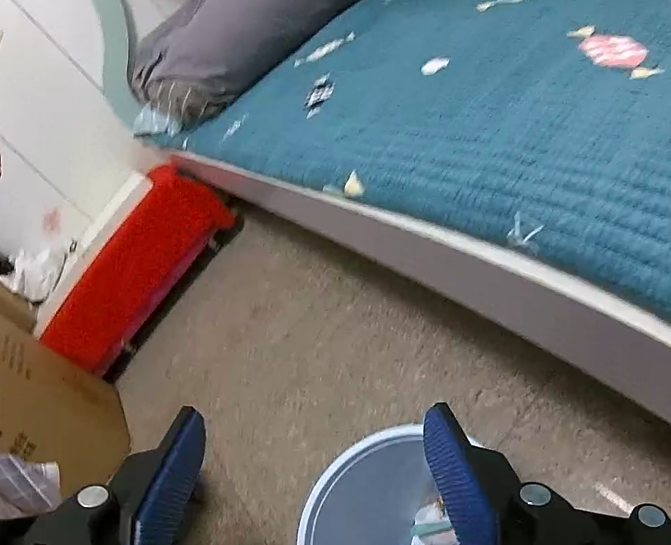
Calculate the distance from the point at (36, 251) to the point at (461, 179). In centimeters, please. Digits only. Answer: 161.5
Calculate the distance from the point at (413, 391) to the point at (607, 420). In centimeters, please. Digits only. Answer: 36.0
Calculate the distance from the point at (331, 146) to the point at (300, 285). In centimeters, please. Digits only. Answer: 62.8
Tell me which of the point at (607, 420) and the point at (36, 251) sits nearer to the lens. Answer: point at (607, 420)
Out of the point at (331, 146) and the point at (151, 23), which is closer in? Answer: point at (331, 146)
